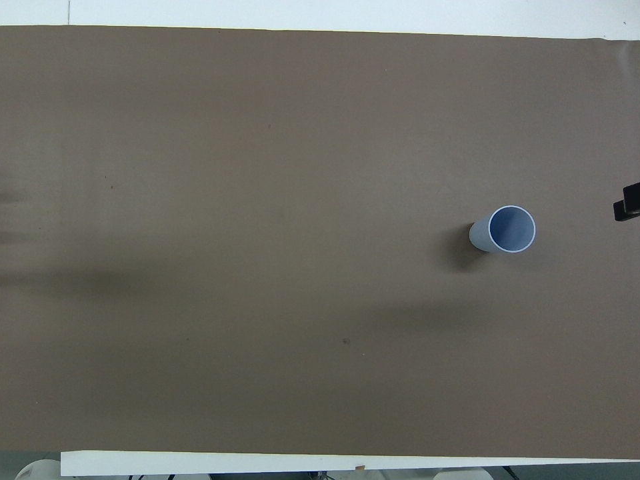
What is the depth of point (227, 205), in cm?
85.6
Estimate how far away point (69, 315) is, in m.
0.833
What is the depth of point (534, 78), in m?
0.883
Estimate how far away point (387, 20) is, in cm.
89.2
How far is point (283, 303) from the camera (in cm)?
84.2
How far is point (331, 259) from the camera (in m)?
0.847
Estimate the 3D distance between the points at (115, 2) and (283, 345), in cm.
73.7
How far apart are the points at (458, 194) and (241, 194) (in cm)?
41.0
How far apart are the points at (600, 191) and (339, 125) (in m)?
0.510
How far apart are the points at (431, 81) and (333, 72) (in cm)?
19.2
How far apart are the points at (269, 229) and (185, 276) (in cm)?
18.0
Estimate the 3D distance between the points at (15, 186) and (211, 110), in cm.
39.5
